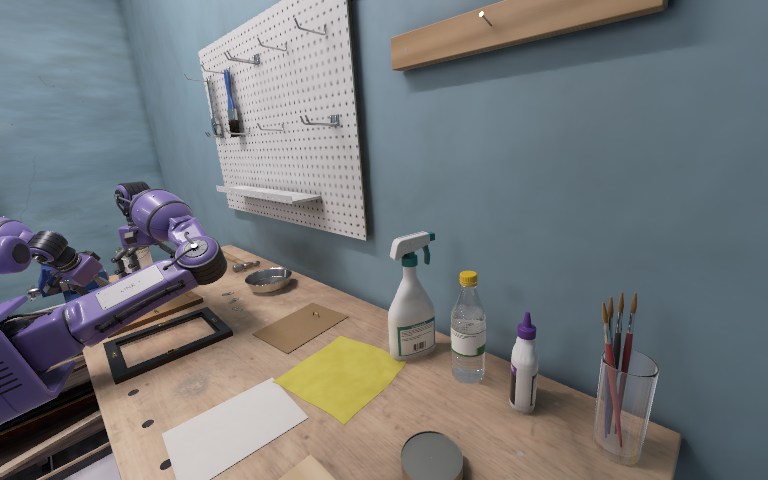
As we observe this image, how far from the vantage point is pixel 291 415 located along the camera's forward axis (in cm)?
61.3

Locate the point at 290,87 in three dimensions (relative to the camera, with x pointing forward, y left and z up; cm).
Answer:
(98.1, 26.5, 43.2)

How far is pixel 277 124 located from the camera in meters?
1.079

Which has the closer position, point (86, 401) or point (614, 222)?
point (614, 222)

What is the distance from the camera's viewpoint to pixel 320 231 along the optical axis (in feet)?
3.622

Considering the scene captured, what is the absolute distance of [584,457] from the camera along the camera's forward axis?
50.3cm

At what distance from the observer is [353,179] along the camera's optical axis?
88.9 cm

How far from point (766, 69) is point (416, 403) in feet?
2.139

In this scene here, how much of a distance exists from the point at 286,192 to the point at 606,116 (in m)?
0.881

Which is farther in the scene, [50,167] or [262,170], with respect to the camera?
[50,167]

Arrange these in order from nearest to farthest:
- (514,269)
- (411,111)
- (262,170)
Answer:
(514,269), (411,111), (262,170)

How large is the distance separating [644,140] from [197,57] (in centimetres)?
159.5

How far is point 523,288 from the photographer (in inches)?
25.90

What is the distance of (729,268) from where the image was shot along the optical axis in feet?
1.467

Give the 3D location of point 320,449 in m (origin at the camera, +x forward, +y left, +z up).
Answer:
(0.544, 0.100, -0.329)

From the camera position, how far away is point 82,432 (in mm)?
1601

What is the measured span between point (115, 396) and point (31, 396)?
0.405 feet

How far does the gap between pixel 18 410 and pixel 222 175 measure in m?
1.112

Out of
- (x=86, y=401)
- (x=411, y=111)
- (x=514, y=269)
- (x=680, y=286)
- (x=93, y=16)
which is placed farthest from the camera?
(x=93, y=16)

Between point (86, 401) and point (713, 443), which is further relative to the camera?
point (86, 401)

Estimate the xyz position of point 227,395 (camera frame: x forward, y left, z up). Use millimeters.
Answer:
(675, 305, -303)

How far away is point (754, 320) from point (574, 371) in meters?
0.263

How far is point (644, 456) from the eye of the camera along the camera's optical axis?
1.635 feet
